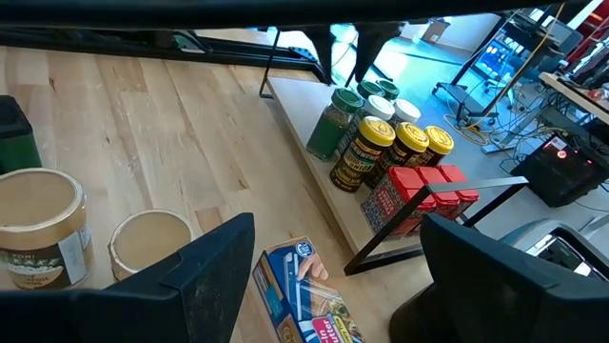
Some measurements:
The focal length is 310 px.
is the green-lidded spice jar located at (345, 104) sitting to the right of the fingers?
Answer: yep
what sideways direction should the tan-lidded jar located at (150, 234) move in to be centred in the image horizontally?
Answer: right
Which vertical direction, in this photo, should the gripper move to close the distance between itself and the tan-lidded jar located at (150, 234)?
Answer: down
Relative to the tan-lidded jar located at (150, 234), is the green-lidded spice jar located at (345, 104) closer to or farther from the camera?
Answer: farther
